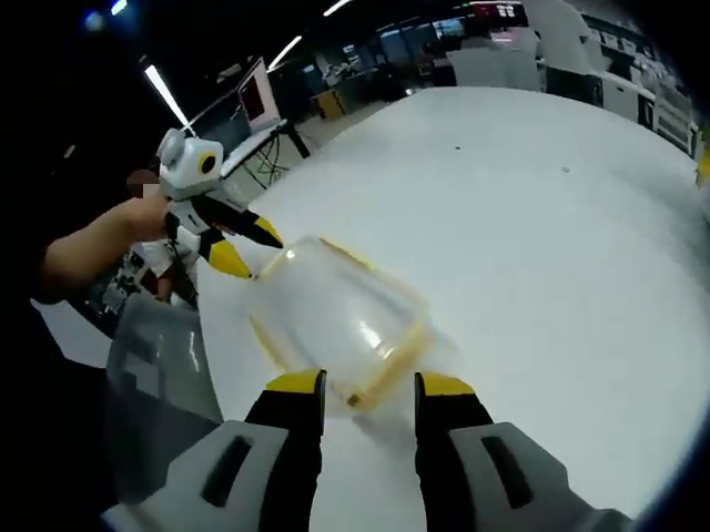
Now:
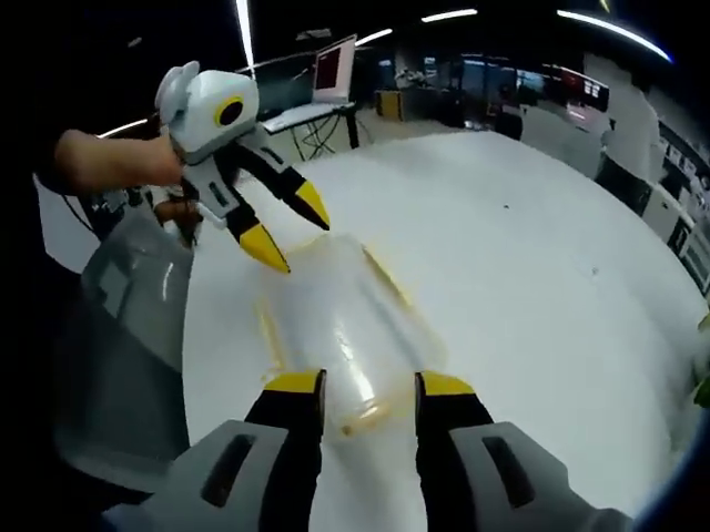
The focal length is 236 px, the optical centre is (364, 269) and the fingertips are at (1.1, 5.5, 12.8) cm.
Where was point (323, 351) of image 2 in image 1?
[319, 341]
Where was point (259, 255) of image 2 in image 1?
[226, 265]
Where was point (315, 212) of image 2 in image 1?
[271, 235]
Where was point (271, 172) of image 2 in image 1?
[235, 213]
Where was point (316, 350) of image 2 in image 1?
[313, 342]
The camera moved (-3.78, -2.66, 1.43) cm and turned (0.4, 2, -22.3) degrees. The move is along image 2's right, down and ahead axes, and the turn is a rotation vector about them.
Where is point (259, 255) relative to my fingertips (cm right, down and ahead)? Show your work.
Same point in image 1: (226, 265)
Lens distortion: too large to triangulate
Estimated depth ≈ 17.2 cm
Right of the camera ≈ -8.3 cm
Down from the camera ≈ -1.1 cm
Offset = (right, down, depth) − fingertips = (-8.3, -1.1, 17.2) − (1.1, 5.5, 12.8) = (-9.4, -6.6, 4.4) cm
If I closed now, would that point be between the fingertips? no
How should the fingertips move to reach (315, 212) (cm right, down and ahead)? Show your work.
Same point in image 1: (271, 235)
Lens distortion: too large to triangulate
Estimated depth ≈ 20.7 cm
Right of the camera ≈ -4.4 cm
Down from the camera ≈ -5.3 cm
Offset = (right, down, depth) − fingertips = (-4.4, -5.3, 20.7) − (1.1, 5.5, 12.8) = (-5.5, -10.8, 7.9) cm
If I closed now, would that point be between the fingertips? no
